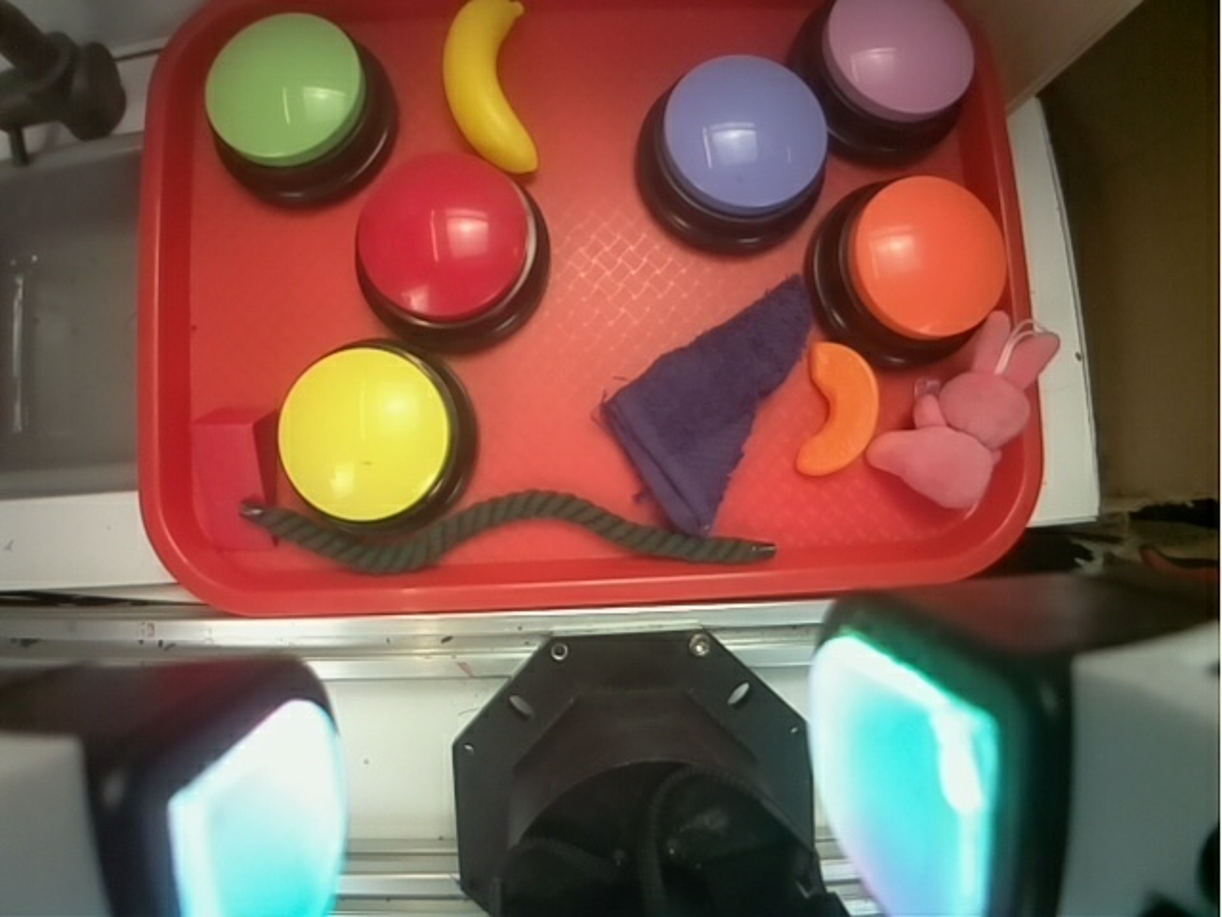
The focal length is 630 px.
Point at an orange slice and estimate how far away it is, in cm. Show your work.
Location: (839, 405)
Endpoints: (834, 473), (847, 348)
Size in pixels = sqrt((847 - 834)^2 + (473 - 348)^2) = 126 px
Real size ≈ 5.6 cm
Distance from the camera = focal length * real size / size in pixels = 630 * 5.6 / 126 = 28.0 cm
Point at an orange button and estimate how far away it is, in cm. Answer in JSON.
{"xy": [923, 258], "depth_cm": 25.9}
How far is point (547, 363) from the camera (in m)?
0.286
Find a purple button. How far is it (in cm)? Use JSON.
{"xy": [743, 138], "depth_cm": 25.9}
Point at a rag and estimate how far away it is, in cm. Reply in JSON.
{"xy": [711, 409], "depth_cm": 27.5}
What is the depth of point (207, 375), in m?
0.285
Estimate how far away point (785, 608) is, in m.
0.281
